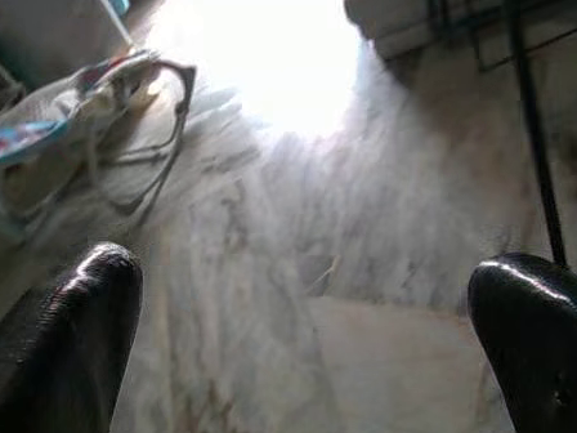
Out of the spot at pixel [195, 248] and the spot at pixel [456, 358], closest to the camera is the spot at pixel [456, 358].
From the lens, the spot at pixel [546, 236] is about 87.6 cm away.
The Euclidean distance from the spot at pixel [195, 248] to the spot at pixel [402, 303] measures 52.4 cm.
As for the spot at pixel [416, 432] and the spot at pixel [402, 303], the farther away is the spot at pixel [402, 303].
